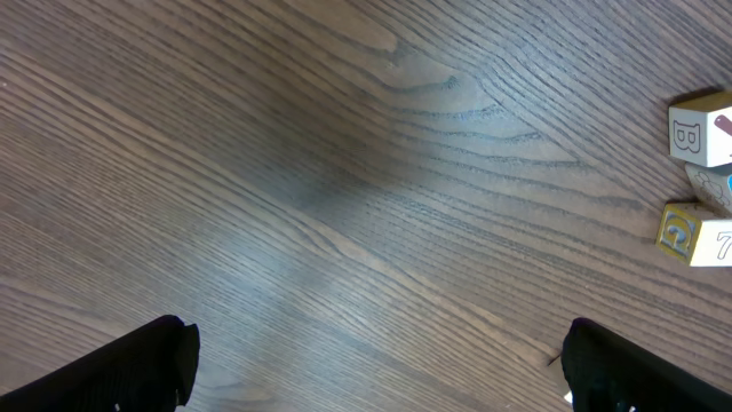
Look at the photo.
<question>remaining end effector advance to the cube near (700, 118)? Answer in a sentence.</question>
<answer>Moving straight along its axis, the tool tip reaches the level of the cube near (700, 118) after 123 millimeters.</answer>
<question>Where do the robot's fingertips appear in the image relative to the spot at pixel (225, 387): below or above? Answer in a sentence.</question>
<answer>The robot's fingertips appear above the spot at pixel (225, 387) in the image.</answer>
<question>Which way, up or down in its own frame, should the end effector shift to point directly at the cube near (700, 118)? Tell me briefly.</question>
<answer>Go up.</answer>
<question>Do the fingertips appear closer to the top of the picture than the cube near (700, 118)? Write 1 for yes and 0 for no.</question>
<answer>0.</answer>
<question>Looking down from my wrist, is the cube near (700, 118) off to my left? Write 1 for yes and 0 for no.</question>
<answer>0</answer>
